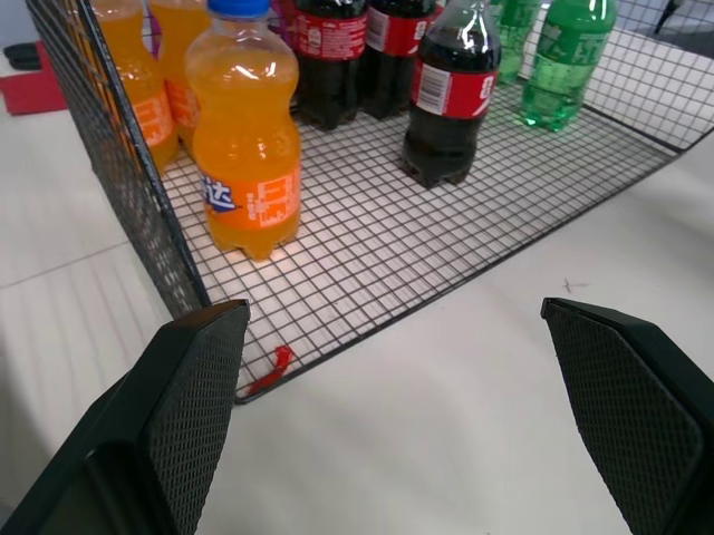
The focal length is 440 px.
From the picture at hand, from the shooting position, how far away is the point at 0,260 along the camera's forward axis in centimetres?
26.8

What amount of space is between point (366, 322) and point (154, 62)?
22.2 centimetres

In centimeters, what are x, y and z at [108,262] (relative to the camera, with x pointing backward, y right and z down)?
(-27.4, -15.6, -0.5)

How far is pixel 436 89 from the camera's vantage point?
298 millimetres

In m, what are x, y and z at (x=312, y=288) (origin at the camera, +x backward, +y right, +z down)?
(-0.274, -0.027, 0.011)

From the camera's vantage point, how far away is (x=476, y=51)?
0.933 ft

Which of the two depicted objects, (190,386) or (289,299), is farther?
(289,299)

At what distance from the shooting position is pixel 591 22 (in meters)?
0.368

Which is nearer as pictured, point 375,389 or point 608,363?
point 608,363

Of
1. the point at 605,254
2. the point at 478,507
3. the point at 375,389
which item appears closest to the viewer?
the point at 478,507

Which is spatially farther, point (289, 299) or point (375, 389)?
point (289, 299)

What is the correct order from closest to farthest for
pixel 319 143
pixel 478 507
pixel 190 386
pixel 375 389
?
pixel 190 386
pixel 478 507
pixel 375 389
pixel 319 143

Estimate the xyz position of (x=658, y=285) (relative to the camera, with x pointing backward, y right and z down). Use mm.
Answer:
(-298, 207, 11)

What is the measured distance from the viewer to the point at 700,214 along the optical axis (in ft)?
1.189

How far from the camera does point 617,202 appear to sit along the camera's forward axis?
0.364m

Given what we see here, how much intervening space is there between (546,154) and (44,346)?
0.414 metres

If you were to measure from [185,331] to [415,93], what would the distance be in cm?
28.3

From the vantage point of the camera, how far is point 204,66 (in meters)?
0.204

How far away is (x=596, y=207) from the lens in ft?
1.171

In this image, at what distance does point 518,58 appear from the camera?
487 millimetres

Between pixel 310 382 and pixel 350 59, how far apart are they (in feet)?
0.856

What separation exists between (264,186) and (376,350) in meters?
0.110

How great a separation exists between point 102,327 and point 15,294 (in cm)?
6.0
